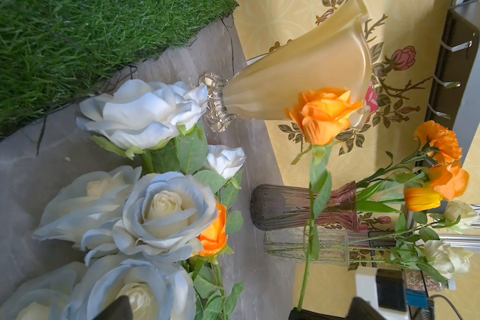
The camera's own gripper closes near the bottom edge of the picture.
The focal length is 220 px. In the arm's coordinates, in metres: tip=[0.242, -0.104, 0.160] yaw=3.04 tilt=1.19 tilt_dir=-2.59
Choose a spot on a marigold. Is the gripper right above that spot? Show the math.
Marigold: pixel (431, 134)
Going straight down, the gripper lands at: (84, 277)
Gap right in the picture ~ 0.347 m
Gap up in the picture ~ 0.154 m
Picture right, in the arm's axes = (cos(yaw), sin(yaw)) = (cos(3.04), sin(3.04)) = (-0.995, 0.101)
Picture up, in the arm's axes = (-sin(yaw), cos(yaw)) = (-0.101, -0.995)
Move = gap right * picture right + gap up * picture up = 0.347 * (-0.995, 0.101) + 0.154 * (-0.101, -0.995) = (-0.361, -0.118) m
Goal = tip + move = (0.242, -0.104) + (-0.361, -0.118) = (-0.119, -0.222) m
Length of the move = sqrt((-0.361)**2 + (-0.118)**2) = 0.380 m
Lined up (within 0.02 m)? 0.380 >= 0.02, so no
